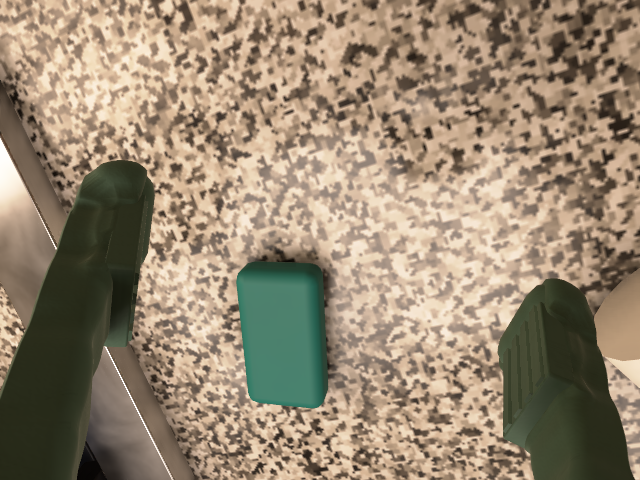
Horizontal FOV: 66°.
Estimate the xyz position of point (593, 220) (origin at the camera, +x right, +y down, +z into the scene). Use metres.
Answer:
(0.147, -0.010, 0.263)

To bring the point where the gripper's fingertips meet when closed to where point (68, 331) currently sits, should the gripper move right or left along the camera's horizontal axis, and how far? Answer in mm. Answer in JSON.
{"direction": "left", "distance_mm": 45}

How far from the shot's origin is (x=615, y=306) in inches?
10.19

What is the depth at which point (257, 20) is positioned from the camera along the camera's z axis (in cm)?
26.9

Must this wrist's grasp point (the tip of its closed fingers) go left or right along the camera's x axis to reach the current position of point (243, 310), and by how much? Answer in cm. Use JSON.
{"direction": "left", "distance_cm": 5.2}

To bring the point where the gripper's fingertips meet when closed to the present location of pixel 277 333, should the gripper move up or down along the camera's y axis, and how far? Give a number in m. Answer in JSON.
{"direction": "down", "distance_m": 0.050}

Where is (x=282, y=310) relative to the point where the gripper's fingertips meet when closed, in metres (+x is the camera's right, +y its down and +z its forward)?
(-0.027, 0.035, 0.157)

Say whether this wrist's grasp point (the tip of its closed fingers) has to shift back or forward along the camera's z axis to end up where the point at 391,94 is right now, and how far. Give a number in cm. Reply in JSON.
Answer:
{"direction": "forward", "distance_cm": 13.0}

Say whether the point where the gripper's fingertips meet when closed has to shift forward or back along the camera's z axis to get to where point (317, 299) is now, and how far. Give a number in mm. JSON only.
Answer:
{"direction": "forward", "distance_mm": 155}

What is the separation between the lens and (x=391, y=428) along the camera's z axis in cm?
33.3

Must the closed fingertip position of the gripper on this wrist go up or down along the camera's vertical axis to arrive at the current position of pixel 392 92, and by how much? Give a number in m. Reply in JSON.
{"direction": "up", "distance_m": 0.086}

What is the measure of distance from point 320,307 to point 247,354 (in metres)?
0.057

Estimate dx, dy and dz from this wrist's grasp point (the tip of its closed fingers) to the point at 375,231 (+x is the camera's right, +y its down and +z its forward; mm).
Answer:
(28, -12, 156)

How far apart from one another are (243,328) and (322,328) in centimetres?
4.9

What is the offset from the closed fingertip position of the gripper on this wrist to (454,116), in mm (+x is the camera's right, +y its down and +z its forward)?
(67, -73, 127)

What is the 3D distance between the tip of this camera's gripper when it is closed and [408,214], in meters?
0.157

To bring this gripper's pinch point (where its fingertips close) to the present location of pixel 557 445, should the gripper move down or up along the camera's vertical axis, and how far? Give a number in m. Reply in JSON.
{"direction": "down", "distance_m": 0.033}

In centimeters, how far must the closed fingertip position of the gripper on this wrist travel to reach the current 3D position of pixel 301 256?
17.3

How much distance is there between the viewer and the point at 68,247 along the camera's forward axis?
96mm

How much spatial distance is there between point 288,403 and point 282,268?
0.090 meters
